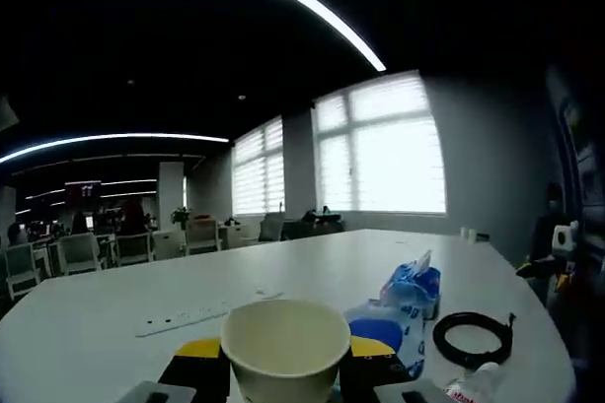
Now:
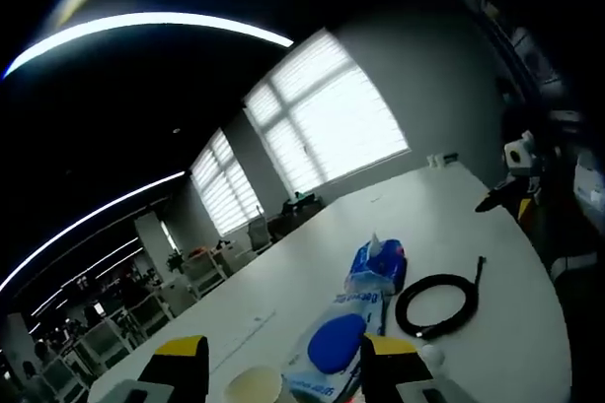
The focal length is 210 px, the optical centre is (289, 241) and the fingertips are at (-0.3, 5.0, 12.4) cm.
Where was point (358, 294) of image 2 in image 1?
[398, 304]
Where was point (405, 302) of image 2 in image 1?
[442, 329]
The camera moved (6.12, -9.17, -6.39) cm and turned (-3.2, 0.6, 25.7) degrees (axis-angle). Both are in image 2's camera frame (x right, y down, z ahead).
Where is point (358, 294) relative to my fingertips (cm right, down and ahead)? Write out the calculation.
Match in image 1: (398, 304)
Lens distortion: noticeable, but triangulation still works here
Corrected for the turn = (398, 304) rotated by (3.2, -0.6, -25.7) degrees = (408, 240)
Disparity in y = 240 - 294 = -54 px
Pixels from centre = 240 - 241 = -1 px
Depth = (focal length · move down - pixels from centre · move ahead) / disparity = (210 · (-9.17) - (-1) · (-6.39)) / (-54) = (-1925.7 - 6.39) / (-54) = -1932.09 / (-54) = 35.8 cm
Right of the camera ≈ 12.7 cm
Down from the camera ≈ 9.6 cm
From the fingertips = (right, down, depth) - fingertips = (12.7, 9.6, 35.8) - (-0.3, 5.0, 12.4) = (13.0, 4.6, 23.4) cm
Between the fingers? no
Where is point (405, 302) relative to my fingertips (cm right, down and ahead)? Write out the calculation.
Match in image 1: (442, 329)
Lens distortion: too large to triangulate
Estimated depth ≈ 28.6 cm
Right of the camera ≈ 18.4 cm
Down from the camera ≈ 9.6 cm
From the fingertips = (right, down, depth) - fingertips = (18.4, 9.6, 28.6) - (-0.3, 5.0, 12.4) = (18.7, 4.6, 16.2) cm
Between the fingers? no
